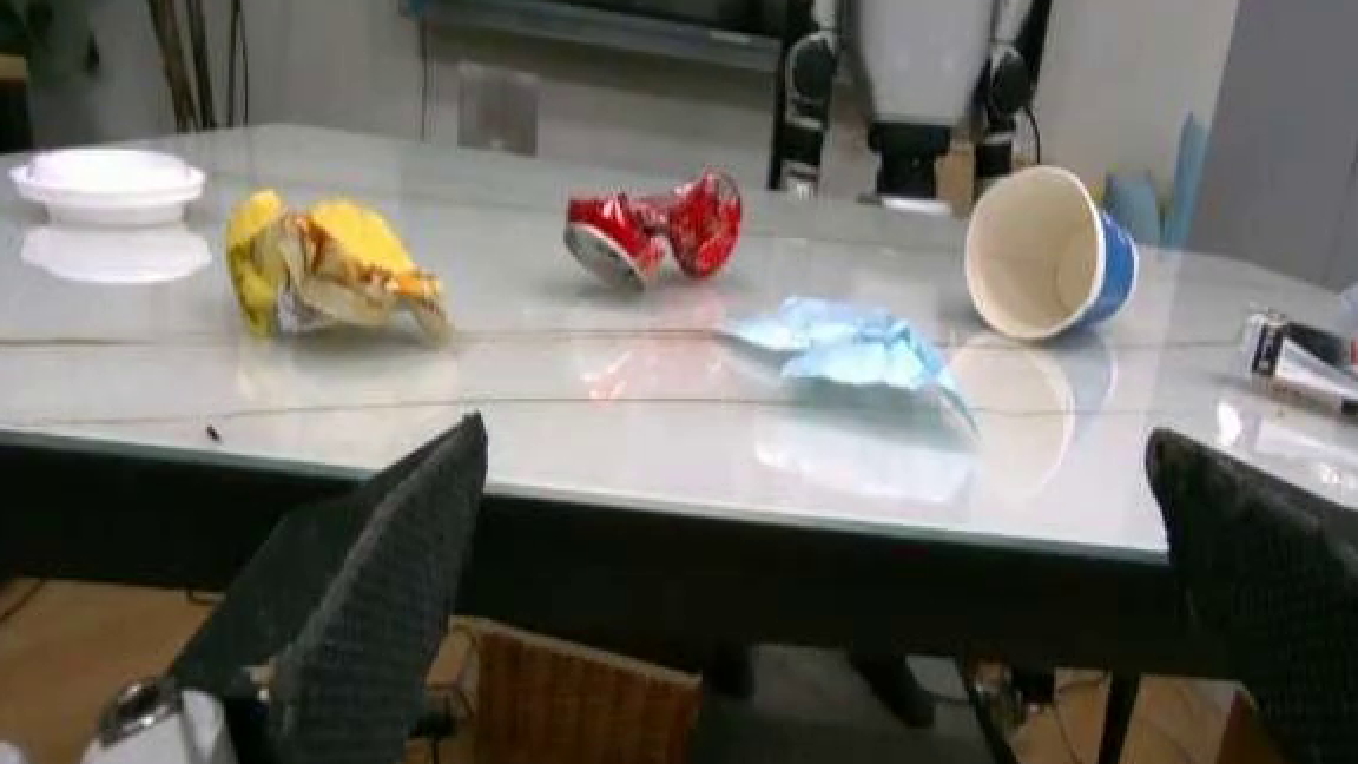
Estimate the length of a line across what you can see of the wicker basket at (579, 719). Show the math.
Actual size ≈ 28.8 cm
Opposite edges: (481, 694), (686, 748)
Size in the image = √((686 - 481)² + (748 - 694)²) = 212 px
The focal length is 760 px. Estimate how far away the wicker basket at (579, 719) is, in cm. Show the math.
Depth = focal length × actual size / size in the image = 760 × 28.8 / 212 = 103.2 cm
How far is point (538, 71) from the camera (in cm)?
239.3
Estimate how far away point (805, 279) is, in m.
0.543
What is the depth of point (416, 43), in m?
2.362
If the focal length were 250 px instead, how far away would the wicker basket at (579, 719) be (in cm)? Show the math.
Depth = focal length × actual size / size in the image = 250 × 28.8 / 212 = 34.0 cm
